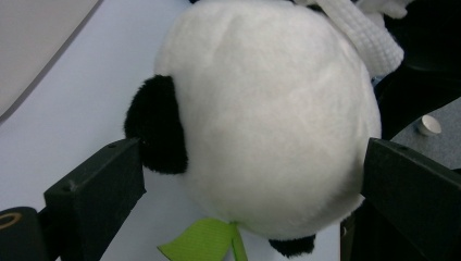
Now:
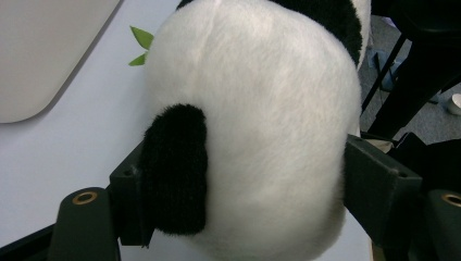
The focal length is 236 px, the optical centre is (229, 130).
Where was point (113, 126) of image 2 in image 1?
[80, 145]
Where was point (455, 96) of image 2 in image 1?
[424, 117]
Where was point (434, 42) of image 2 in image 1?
[416, 80]
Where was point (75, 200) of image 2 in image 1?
on the gripper
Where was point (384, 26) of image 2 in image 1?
hidden
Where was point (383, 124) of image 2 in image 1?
hidden
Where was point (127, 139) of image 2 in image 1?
hidden
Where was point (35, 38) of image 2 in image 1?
out of view
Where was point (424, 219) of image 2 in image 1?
on the gripper
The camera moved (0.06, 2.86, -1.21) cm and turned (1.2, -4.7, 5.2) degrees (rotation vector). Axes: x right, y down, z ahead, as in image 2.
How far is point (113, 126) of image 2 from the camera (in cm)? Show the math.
In image 1: (80, 145)
Lens distortion: small
Corrected for the turn = (80, 145) rotated by (-1.2, 4.7, -5.2) degrees = (108, 161)
Shift in y = 161 − 126 = 35 px
Pixels from centre = 161 − 130 = 31 px
Depth = (focal length × move down − pixels from centre × move ahead) ÷ shift = (236 × 2.86 − 31 × (-1.21)) ÷ 35 = (674.96 − (-37.51)) ÷ 35 = 712.47 ÷ 35 = 20.4 cm
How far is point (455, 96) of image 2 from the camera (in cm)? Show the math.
In image 1: (424, 117)
Lens distortion: small
Corrected for the turn = (424, 117) rotated by (-1.2, 4.7, -5.2) degrees = (457, 101)
Shift in y = 101 − 96 = 5 px, too small to triangulate
Depth ≈ 115.1 cm
